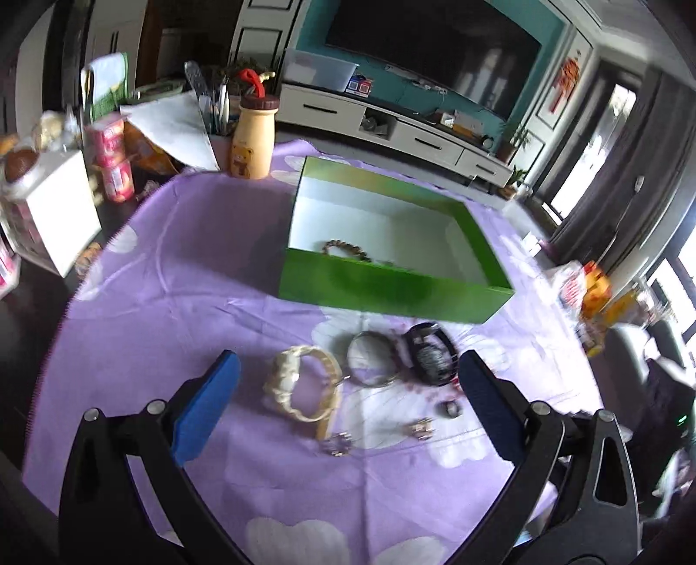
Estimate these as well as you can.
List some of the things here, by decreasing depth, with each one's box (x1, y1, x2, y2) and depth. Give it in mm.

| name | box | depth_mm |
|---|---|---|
| white TV cabinet | [276, 84, 512, 187] | 1548 |
| clear plastic bin | [282, 48, 358, 92] | 1341 |
| green open box | [279, 157, 514, 323] | 398 |
| yellow bottle | [229, 95, 280, 179] | 360 |
| ring | [322, 239, 372, 263] | 350 |
| black wristwatch | [404, 322, 458, 386] | 270 |
| ring | [346, 331, 403, 389] | 243 |
| ring | [410, 418, 435, 441] | 207 |
| ring | [325, 432, 353, 457] | 191 |
| ring | [264, 346, 344, 440] | 182 |

